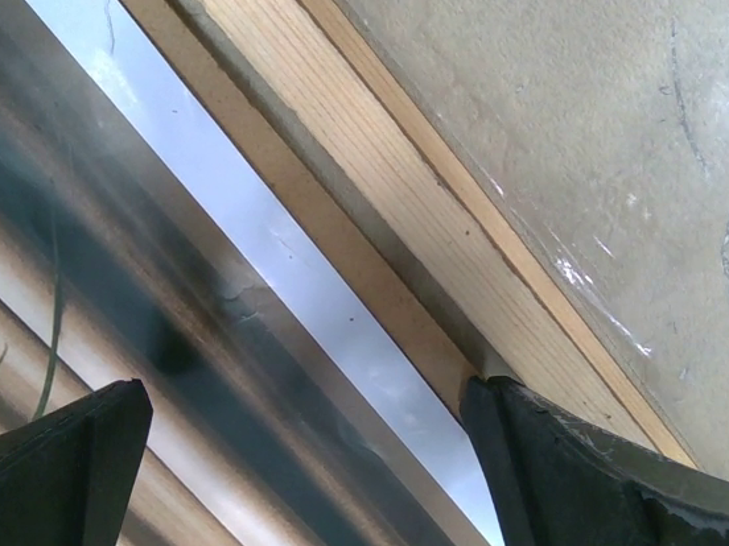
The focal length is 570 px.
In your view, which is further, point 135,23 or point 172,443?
point 172,443

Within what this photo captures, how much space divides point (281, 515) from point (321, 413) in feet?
0.134

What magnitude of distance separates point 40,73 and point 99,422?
0.081 meters

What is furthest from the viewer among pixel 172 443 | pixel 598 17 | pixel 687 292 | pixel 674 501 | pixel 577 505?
pixel 172 443

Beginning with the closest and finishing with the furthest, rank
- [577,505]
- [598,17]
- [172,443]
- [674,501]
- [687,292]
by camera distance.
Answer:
1. [674,501]
2. [577,505]
3. [598,17]
4. [687,292]
5. [172,443]

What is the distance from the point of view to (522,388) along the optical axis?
0.134m

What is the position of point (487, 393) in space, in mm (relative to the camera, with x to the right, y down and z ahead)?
(31, 30, 142)

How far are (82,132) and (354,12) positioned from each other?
0.069m

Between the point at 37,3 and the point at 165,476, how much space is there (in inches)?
5.16

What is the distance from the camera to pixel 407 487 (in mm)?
166

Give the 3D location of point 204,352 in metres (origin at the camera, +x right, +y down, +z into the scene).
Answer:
(-0.044, 0.022, 0.153)

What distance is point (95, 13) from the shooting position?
12.3cm

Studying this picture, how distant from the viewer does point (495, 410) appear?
139mm

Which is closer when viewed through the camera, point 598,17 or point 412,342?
point 598,17

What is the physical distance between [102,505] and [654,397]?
0.141 meters

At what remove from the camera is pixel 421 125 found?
0.131 m

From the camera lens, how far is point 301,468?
0.166 metres

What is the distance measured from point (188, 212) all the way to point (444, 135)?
0.064 meters

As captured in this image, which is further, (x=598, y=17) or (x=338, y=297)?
(x=338, y=297)

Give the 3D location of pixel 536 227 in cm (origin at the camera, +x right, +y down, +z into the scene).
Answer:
(4.2, -1.1, 14.0)

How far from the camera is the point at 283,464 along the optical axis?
0.166m

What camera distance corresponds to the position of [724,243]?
0.460 ft

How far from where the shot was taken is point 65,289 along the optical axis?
14.8 cm
